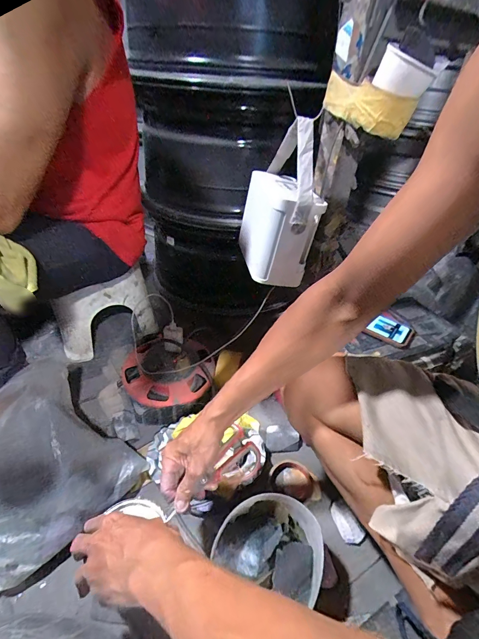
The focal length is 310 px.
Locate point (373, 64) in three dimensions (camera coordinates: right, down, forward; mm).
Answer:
(190, -362, 446)

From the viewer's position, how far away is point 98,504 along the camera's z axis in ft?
1.680

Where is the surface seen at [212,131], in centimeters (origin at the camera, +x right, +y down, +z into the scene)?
(-5.7, -40.4, 67.4)

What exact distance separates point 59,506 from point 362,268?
54.9 cm

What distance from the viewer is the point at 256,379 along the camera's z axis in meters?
0.414

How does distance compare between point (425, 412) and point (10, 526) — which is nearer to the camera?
point (425, 412)

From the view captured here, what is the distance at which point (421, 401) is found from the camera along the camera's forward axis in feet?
1.322

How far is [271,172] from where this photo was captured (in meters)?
0.646

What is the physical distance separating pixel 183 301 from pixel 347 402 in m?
0.680

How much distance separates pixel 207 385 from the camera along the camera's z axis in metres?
0.674

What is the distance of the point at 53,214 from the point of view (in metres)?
0.533

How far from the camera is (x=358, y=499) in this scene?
44.0cm

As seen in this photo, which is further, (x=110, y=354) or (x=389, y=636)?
(x=110, y=354)

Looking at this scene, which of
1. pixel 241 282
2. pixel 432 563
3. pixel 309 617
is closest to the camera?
pixel 309 617

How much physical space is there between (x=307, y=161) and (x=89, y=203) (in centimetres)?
37.4

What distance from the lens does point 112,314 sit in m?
0.926

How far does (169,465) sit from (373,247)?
38.5cm

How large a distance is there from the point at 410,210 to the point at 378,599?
0.553 metres

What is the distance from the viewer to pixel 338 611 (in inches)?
18.01

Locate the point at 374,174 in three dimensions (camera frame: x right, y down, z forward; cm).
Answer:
(47.3, -50.6, 109.8)

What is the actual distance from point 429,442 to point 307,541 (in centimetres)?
24.1

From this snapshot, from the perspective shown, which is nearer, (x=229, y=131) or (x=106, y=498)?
(x=106, y=498)

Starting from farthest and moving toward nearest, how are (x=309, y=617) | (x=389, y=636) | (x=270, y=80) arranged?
(x=270, y=80)
(x=389, y=636)
(x=309, y=617)
